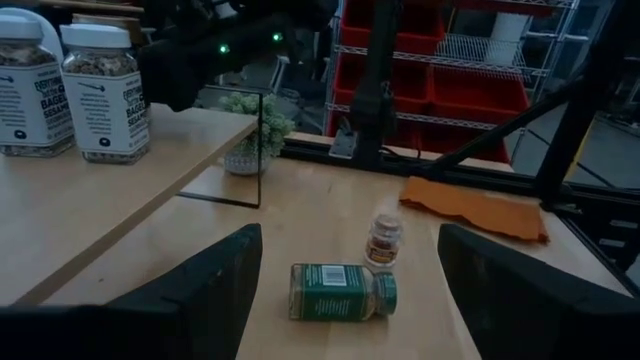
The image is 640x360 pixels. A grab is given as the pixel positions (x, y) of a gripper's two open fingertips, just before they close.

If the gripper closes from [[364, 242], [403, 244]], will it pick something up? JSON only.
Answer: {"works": true}

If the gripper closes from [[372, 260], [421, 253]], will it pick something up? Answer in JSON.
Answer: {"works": false, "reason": "misses"}

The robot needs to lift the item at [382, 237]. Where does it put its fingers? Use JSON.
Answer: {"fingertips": [[360, 236], [406, 247]]}

